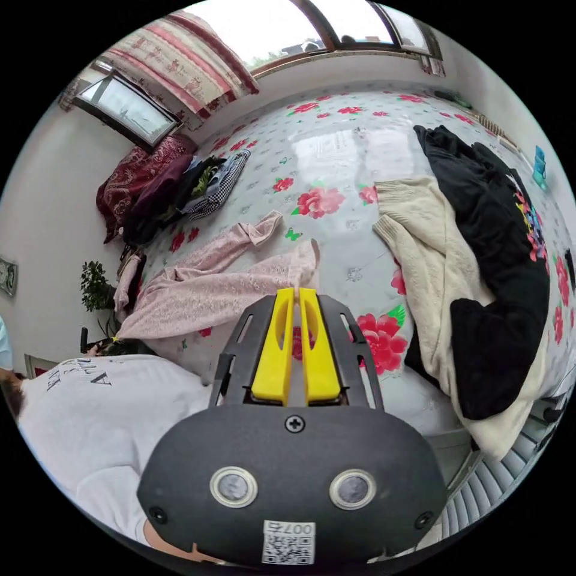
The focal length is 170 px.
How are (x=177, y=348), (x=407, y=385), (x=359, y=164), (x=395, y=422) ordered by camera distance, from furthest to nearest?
(x=177, y=348) → (x=359, y=164) → (x=407, y=385) → (x=395, y=422)

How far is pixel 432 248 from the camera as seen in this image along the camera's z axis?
27.2 cm

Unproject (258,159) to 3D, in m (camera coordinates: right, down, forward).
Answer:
(-0.149, -0.628, 0.636)

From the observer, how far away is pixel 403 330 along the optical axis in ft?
0.922

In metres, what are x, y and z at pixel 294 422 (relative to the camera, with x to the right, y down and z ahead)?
(0.001, 0.042, 0.046)

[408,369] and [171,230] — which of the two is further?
[171,230]

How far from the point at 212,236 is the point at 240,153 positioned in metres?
0.471

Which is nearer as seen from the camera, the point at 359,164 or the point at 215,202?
the point at 359,164

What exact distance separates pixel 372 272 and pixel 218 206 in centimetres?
63.4

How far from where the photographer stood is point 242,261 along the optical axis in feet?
1.589

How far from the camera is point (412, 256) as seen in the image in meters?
0.268

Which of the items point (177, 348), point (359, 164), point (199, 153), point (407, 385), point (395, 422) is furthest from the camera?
point (199, 153)

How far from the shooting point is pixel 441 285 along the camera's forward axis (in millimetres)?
238

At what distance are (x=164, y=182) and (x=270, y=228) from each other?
58.1 cm

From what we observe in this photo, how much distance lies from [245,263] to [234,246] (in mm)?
68

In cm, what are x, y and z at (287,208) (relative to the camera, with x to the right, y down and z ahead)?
(-0.9, -25.9, 47.2)

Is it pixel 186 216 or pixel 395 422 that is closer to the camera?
pixel 395 422

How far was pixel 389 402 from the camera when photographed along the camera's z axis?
25.2 centimetres

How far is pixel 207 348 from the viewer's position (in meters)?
0.457

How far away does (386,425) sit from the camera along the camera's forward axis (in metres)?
0.040

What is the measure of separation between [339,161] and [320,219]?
0.865ft

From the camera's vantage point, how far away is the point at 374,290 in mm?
324

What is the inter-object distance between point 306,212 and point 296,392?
457 mm
